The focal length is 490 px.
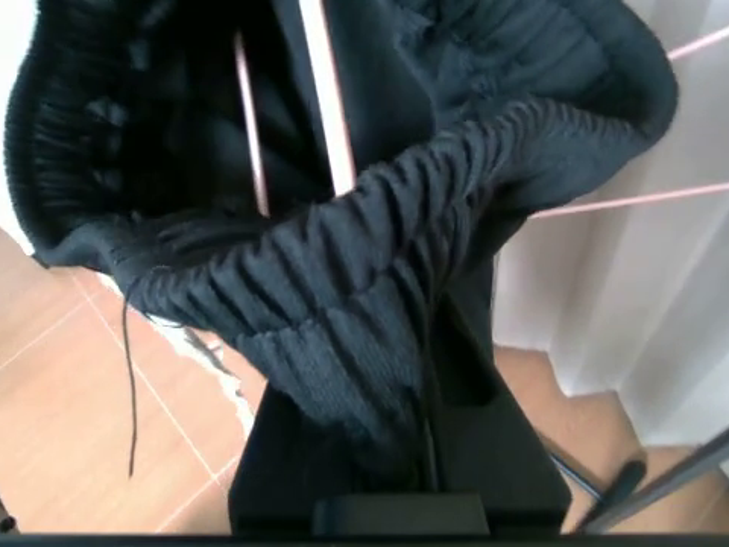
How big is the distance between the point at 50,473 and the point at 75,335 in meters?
0.45

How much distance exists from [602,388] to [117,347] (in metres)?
1.37

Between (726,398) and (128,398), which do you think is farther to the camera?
(128,398)

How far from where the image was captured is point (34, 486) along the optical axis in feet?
4.11

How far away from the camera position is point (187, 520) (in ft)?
3.80

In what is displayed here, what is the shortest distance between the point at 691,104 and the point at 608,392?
0.81 m

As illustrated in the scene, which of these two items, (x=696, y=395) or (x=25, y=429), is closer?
(x=696, y=395)

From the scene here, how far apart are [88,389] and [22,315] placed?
47.7cm

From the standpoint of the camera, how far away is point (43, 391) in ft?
4.68

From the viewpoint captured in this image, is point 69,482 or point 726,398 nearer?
point 726,398

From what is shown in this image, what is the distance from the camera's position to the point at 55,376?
145.5cm

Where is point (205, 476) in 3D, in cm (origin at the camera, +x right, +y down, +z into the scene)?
(-40.9, 52.1, 121.3)

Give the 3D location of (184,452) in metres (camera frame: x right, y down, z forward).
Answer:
(-0.482, 0.477, 1.257)

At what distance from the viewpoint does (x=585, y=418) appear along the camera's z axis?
1148 millimetres

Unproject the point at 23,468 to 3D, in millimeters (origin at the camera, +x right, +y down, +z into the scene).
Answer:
(-965, 553, 1288)

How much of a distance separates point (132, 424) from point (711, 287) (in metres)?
1.36

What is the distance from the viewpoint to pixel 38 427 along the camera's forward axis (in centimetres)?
135.8

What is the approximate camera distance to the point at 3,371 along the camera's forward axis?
149.0 centimetres

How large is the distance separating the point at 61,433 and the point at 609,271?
4.796 feet

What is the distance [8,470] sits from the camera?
4.234 feet

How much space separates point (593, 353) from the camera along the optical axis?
1078mm
